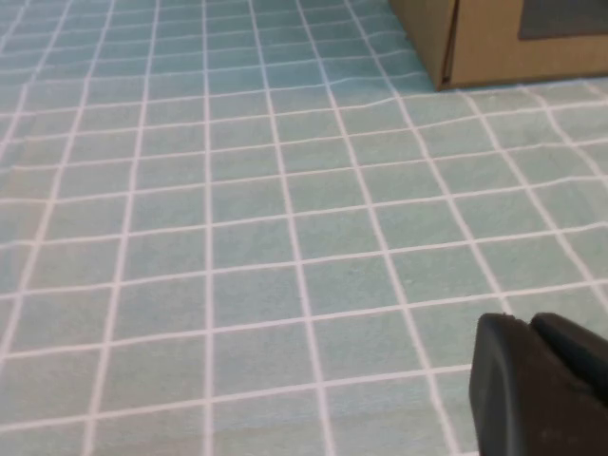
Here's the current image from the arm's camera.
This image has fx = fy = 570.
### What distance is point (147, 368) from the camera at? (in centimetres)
Depth: 25.8 cm.

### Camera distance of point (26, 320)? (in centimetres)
Depth: 28.0 cm.

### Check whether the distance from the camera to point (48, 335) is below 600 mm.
yes

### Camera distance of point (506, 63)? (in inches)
16.2 in, roughly.

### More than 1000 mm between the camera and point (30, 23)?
no

